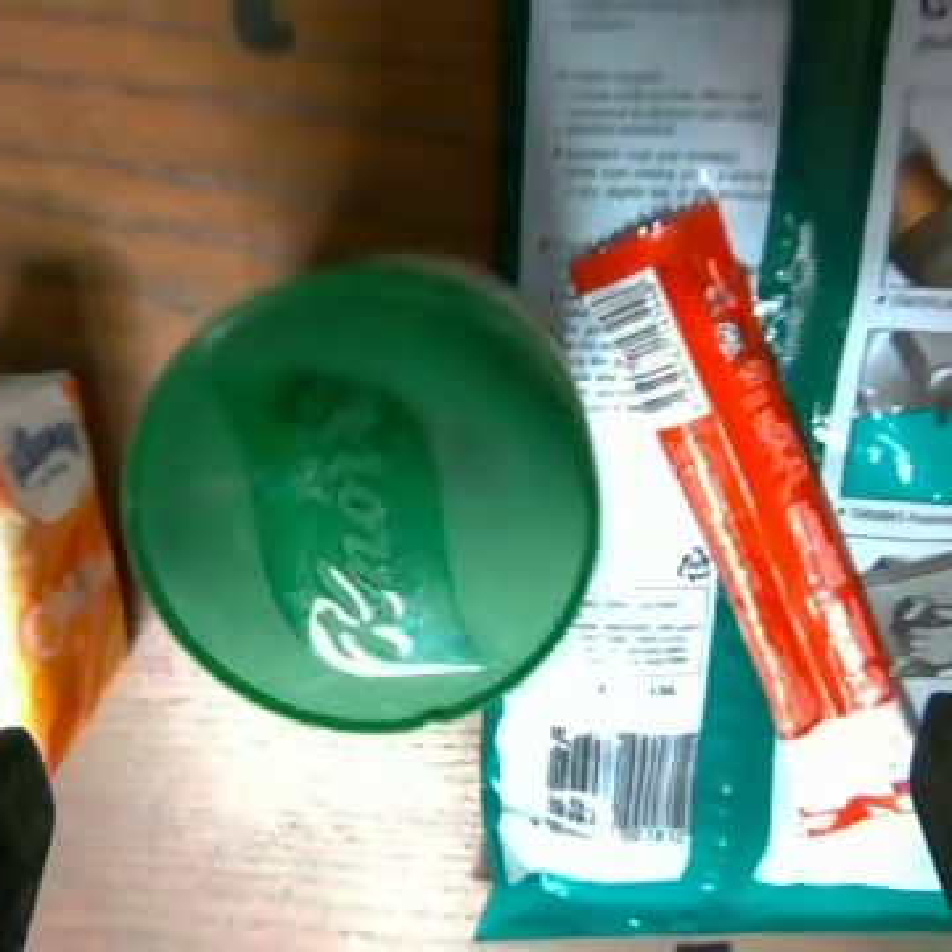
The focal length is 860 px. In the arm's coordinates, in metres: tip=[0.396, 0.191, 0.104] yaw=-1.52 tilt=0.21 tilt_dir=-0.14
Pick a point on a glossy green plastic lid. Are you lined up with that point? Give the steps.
Glossy green plastic lid: at (355, 495)
Where the gripper would land: (449, 680)
Error right in the picture ~ -0.012 m
Error up in the picture ~ 0.027 m
Picture right, in the arm's axes = (cos(yaw), sin(yaw)) = (cos(-1.52), sin(-1.52)) = (0.051, -0.999)
Picture up, in the arm's axes = (-sin(yaw), cos(yaw)) = (0.999, 0.051)
Move = error right * picture right + error up * picture up = -0.012 * (0.051, -0.999) + 0.027 * (0.999, 0.051) = (0.026, 0.013) m
New position = tip + move = (0.396, 0.191) + (0.026, 0.013) = (0.422, 0.204) m
Distance to move = sqrt(0.026**2 + 0.013**2) = 0.029 m
Lined up (within 0.02 m)? 0.029 >= 0.02, so no
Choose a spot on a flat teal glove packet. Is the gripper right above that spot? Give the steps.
Flat teal glove packet: at (945, 397)
Where the gripper would land: (449, 680)
Error right in the picture ~ 0.109 m
Error up in the picture ~ 0.031 m
Picture right, in the arm's axes = (cos(yaw), sin(yaw)) = (cos(-1.52), sin(-1.52)) = (0.051, -0.999)
Picture up, in the arm's axes = (-sin(yaw), cos(yaw)) = (0.999, 0.051)
Move = error right * picture right + error up * picture up = 0.109 * (0.051, -0.999) + 0.031 * (0.999, 0.051) = (0.037, -0.107) m
New position = tip + move = (0.396, 0.191) + (0.037, -0.107) = (0.433, 0.084) m
Distance to move = sqrt(0.037**2 + (-0.107)**2) = 0.113 m
Lined up (within 0.02 m)? 0.113 >= 0.02, so no
